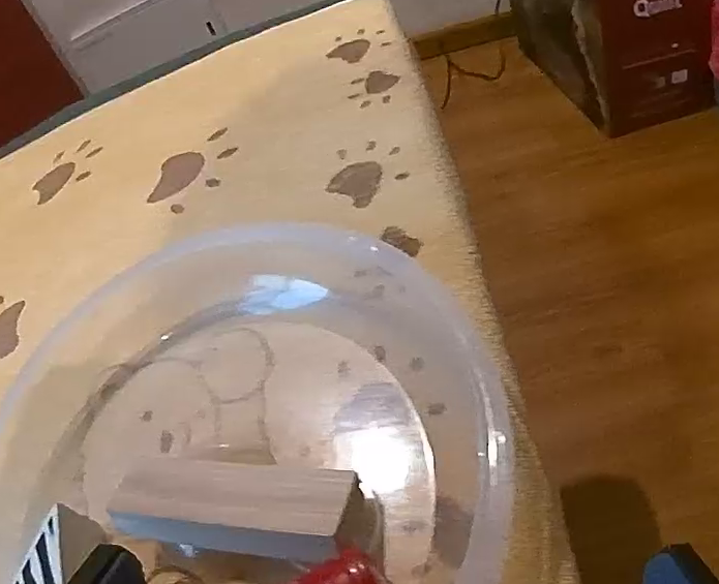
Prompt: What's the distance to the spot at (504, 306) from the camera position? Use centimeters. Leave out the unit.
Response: 110.6

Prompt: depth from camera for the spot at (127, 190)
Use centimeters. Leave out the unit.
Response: 38.3

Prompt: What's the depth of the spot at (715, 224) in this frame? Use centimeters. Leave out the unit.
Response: 106.8

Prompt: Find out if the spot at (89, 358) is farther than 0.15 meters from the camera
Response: yes

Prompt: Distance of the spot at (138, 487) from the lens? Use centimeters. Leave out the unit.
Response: 21.2

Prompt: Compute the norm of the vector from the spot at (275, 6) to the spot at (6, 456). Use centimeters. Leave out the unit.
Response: 157.7

